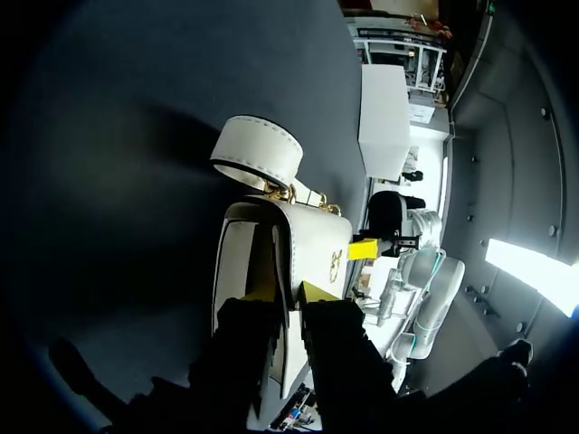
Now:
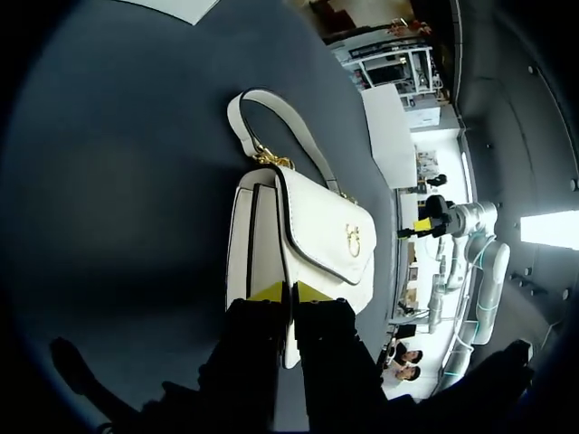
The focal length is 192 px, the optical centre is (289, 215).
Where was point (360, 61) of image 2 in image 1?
[366, 42]
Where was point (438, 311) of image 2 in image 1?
[389, 306]
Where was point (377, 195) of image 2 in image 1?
[353, 184]
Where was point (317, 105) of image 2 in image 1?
[303, 56]
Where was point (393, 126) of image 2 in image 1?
[390, 111]
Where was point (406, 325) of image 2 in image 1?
hidden
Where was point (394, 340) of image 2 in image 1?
hidden
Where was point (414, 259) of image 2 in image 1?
hidden
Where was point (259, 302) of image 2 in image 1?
on the gripper
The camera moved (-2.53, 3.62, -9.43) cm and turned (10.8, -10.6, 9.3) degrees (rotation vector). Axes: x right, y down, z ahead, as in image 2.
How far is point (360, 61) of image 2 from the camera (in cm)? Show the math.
Same point in image 1: (366, 42)
Lens distortion: too large to triangulate
Depth by eye ≈ 216.3 cm
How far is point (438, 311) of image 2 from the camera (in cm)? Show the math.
Same point in image 1: (389, 306)
Lens distortion: too large to triangulate
Depth by eye ≈ 132.3 cm
